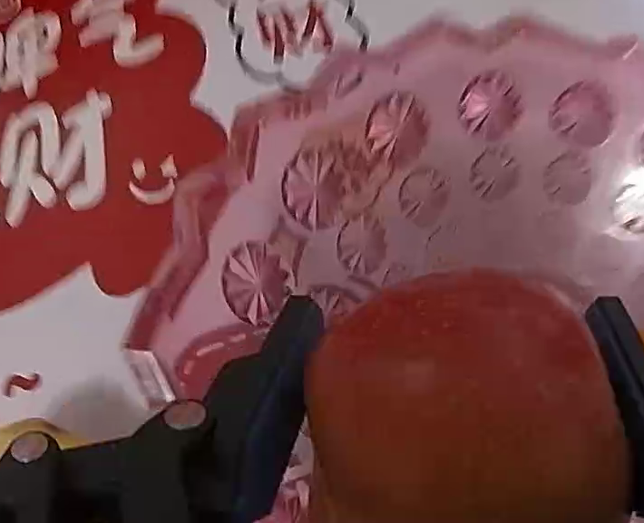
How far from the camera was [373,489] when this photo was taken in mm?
75

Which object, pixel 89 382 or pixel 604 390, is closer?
pixel 604 390

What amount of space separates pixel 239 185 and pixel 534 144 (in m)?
0.129

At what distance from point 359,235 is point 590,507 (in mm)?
159

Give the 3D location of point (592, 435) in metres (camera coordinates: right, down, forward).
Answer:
(0.038, 0.027, 0.072)

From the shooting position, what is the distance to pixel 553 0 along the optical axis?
0.314 m

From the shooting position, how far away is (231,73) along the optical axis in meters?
0.294

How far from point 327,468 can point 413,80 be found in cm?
17.1

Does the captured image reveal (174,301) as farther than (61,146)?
No

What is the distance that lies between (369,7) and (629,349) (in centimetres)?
28.5

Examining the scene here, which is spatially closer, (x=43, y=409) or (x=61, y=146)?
(x=43, y=409)

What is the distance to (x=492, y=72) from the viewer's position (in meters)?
0.216

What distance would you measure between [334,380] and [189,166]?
0.205 m

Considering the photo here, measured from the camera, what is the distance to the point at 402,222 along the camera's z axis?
0.226 m

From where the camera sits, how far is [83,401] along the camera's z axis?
0.725ft

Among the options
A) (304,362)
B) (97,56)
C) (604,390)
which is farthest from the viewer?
(97,56)

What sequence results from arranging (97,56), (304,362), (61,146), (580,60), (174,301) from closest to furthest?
(304,362) < (174,301) < (580,60) < (61,146) < (97,56)

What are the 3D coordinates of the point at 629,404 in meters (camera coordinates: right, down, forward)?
(0.048, 0.025, 0.079)

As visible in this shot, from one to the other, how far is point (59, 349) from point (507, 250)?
205mm

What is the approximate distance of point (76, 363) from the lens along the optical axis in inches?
8.96

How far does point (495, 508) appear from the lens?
0.222 feet

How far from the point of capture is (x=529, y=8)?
310 millimetres

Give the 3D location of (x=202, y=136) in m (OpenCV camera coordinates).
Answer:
(-0.062, -0.061, 0.276)
